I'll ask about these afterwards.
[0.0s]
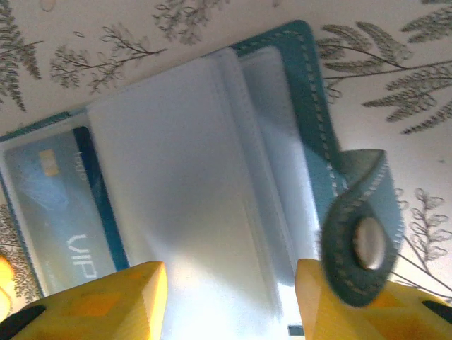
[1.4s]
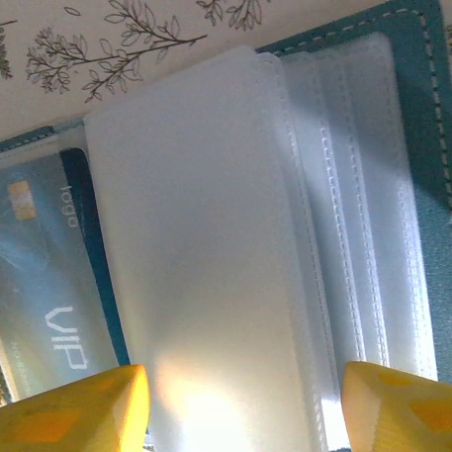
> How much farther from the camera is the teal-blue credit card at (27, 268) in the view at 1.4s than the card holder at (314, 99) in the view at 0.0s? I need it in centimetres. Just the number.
3.4
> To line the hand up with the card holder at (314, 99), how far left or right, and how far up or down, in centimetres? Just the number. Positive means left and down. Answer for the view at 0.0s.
[-2.5, -5.6]
